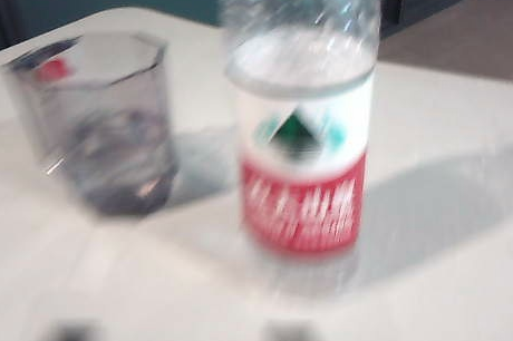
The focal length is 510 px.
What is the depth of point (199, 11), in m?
1.904
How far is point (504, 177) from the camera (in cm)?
34.4
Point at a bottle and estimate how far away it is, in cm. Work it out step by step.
Location: (300, 12)
Edges: (226, 65), (374, 65)
Apparent size = 374 - 226 = 148 px
Actual size ~ 5.7 cm
Distance from the camera = focal length * actual size / apparent size = 510 * 5.7 / 148 = 19.6 cm
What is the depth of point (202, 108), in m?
0.454
